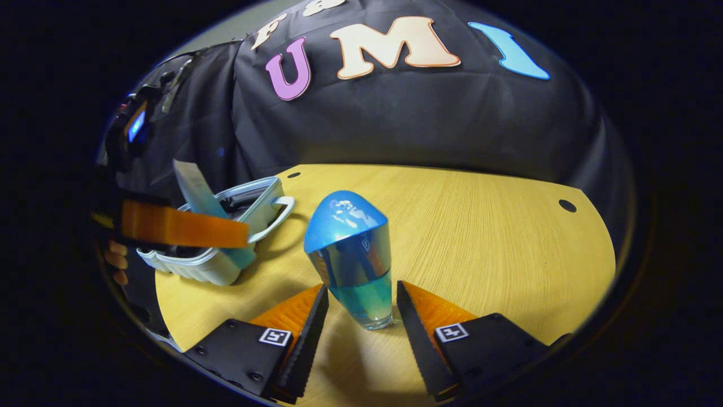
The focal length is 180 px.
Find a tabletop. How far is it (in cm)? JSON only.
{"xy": [480, 243], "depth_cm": 20.4}
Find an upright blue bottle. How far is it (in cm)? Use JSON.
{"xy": [353, 254], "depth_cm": 7.7}
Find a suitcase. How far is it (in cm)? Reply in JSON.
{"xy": [226, 265], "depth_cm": 19.4}
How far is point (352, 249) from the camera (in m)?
0.075
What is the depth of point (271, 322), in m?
0.075
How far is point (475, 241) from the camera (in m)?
0.210
